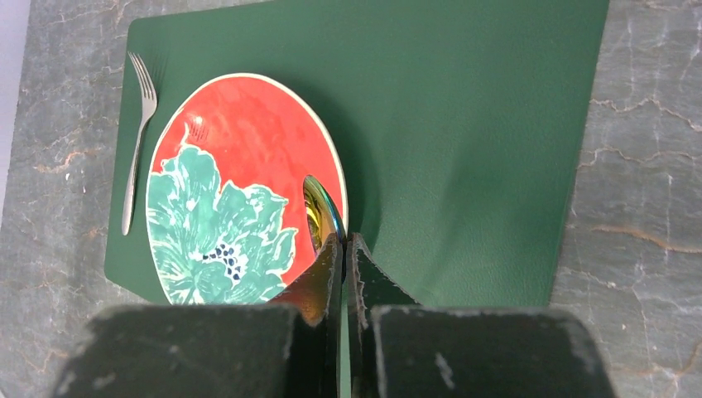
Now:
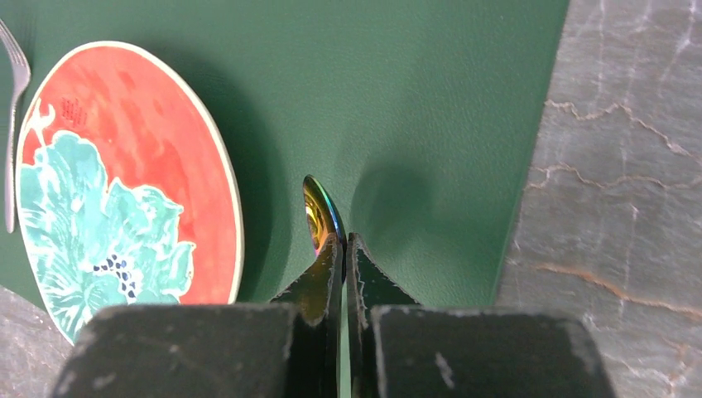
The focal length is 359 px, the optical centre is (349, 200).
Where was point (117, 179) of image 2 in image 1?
[229, 181]
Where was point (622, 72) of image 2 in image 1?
[650, 75]
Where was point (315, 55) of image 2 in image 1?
[402, 76]
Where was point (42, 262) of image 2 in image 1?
[161, 253]
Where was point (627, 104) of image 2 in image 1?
[655, 98]
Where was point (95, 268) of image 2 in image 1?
[204, 257]
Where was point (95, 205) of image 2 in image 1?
[208, 203]
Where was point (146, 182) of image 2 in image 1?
[256, 181]
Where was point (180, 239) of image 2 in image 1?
[283, 226]
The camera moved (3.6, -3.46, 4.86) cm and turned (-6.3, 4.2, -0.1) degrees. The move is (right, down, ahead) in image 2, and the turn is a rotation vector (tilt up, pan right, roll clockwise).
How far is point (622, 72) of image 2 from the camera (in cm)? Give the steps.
Same point in image 1: (650, 75)
Lens distortion: small
With the camera's turn undone = (650, 75) rotated by (6.3, -4.2, 0.1) degrees = (620, 38)
Shift in y = 38 - 72 = -34 px
Pixels from centre = 38 - 200 = -162 px
Depth = (focal length * move down - pixels from centre * move ahead) / shift = (359 * (-3.46) - (-162) * 4.86) / (-34) = (-1242.14 - (-787.32)) / (-34) = -454.82 / (-34) = 13.4 cm
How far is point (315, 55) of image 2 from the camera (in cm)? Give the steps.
Same point in image 1: (402, 76)
Lens distortion: small
With the camera's turn undone = (402, 76) rotated by (6.3, -4.2, 0.1) degrees = (377, 31)
Shift in x = 377 - 315 = 62 px
Pixels from centre = 377 - 349 = 28 px
Depth = (focal length * move right - pixels from centre * move ahead) / shift = (359 * 3.6 - 28 * 4.86) / 62 = (1292.4 - 136.08) / 62 = 1156.32 / 62 = 18.7 cm
